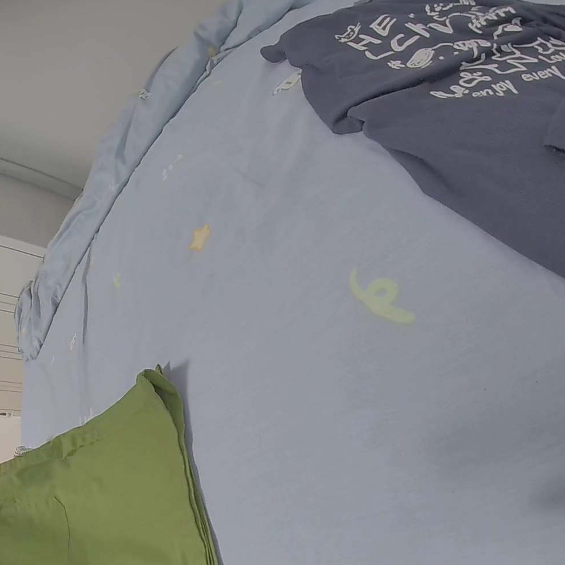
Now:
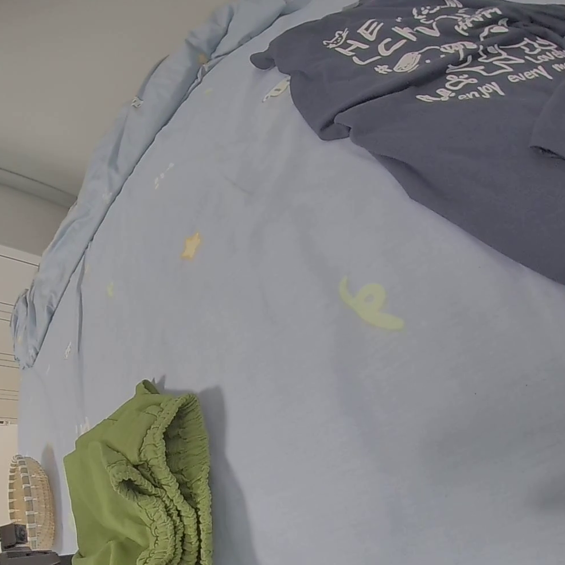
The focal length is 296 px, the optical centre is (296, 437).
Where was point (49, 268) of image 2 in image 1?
[54, 260]
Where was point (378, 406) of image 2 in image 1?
[388, 400]
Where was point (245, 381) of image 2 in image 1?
[253, 373]
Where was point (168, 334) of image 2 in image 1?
[175, 325]
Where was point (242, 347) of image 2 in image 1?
[250, 340]
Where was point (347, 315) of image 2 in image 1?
[358, 309]
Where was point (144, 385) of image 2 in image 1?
[145, 374]
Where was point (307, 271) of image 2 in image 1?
[317, 264]
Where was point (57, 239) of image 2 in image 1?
[63, 230]
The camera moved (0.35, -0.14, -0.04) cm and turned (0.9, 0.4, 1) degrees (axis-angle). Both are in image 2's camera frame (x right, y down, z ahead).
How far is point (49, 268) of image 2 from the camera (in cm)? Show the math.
In image 1: (54, 260)
Lens distortion: too large to triangulate
Depth by eye ≈ 64.4 cm
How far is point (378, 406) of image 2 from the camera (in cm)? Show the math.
In image 1: (388, 400)
Lens distortion: small
Without the rotation = (388, 400) rotated by (-0.9, -0.4, -1) degrees = (385, 403)
Parallax in x = 385 − 378 = 7 px, too small to triangulate
Depth by eye ≈ 15.8 cm
